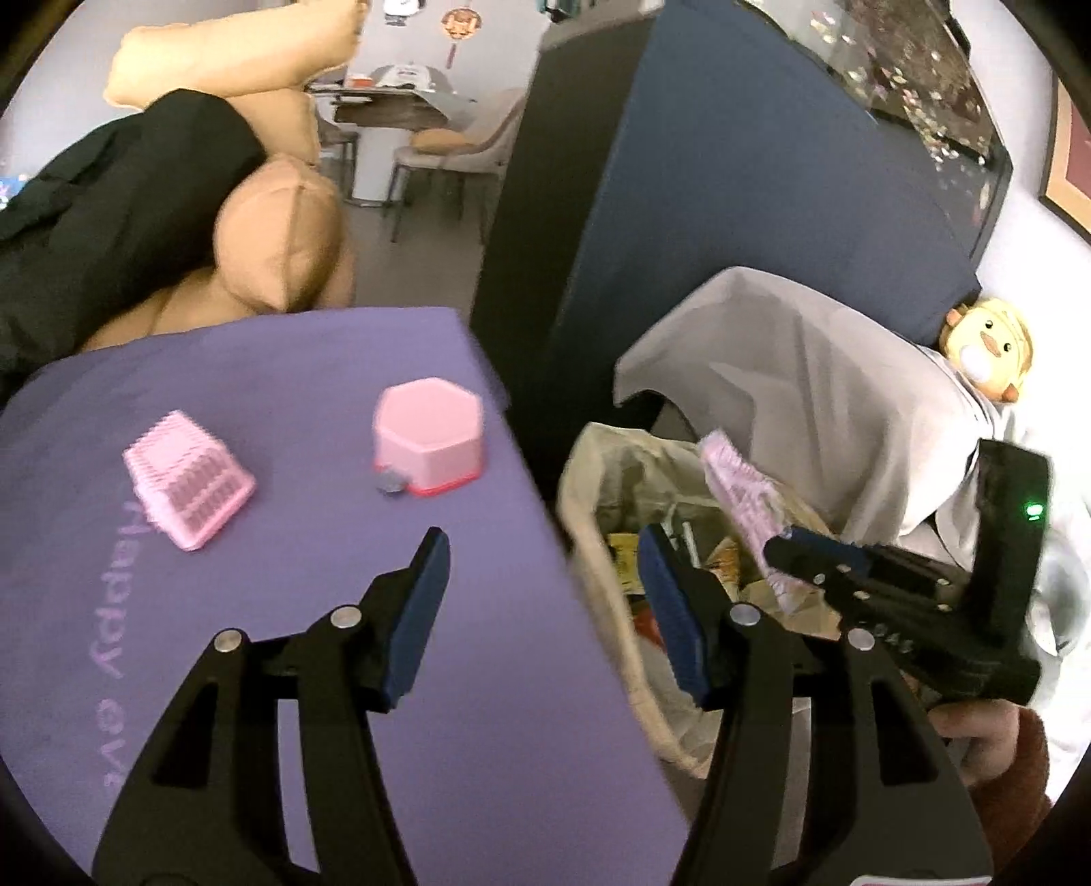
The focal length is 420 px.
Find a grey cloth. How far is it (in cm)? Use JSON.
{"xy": [805, 381], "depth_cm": 30.1}
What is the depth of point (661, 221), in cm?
34.8
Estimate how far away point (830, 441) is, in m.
0.28
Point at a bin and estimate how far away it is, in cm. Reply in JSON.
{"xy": [580, 491], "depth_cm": 26.6}
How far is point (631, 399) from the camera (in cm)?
50.5
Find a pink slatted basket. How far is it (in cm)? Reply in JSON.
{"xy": [187, 477], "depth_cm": 15.2}
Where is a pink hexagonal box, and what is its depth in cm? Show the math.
Pixel: (429, 436)
Opposite edges: (373, 438), (483, 436)
Apparent span = √((483 - 373)² + (438 - 436)²) = 110 px
Actual span ≈ 6.1 cm
Depth = focal length × actual span / apparent span = 420 × 6.1 / 110 = 23.3 cm
